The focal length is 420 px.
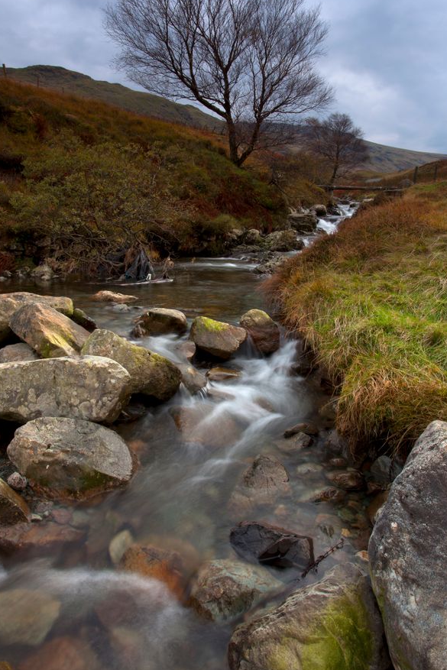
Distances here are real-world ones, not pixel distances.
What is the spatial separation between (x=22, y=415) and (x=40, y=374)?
415mm

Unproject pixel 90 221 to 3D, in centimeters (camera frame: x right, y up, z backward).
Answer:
(-431, 368, -1345)

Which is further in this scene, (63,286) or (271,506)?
(63,286)

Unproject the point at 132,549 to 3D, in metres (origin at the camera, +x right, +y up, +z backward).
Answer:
(-0.71, -1.67, -3.44)

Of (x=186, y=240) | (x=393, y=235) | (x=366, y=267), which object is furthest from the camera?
(x=186, y=240)

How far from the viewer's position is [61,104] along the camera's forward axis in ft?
80.7

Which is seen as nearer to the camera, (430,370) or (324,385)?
(430,370)

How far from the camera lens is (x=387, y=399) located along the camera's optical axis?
4041 millimetres

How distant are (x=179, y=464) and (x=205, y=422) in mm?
735

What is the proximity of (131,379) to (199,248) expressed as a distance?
520 inches

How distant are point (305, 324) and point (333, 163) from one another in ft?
164

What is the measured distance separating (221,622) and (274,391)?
3.24 metres

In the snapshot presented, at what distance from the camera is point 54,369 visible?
4.28 meters

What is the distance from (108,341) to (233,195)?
66.4ft

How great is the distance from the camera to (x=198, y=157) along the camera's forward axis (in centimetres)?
2557

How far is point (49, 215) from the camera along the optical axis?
42.2 feet

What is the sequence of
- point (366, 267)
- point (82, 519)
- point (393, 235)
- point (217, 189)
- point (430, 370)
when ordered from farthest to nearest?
point (217, 189) > point (393, 235) > point (366, 267) > point (430, 370) > point (82, 519)

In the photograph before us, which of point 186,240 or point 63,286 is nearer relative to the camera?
point 63,286

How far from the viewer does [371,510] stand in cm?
361

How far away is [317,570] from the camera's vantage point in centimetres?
312

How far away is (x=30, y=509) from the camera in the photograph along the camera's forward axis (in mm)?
3635

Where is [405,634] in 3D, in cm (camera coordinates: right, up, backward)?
(89, -146, -220)

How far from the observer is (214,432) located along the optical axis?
16.4 feet
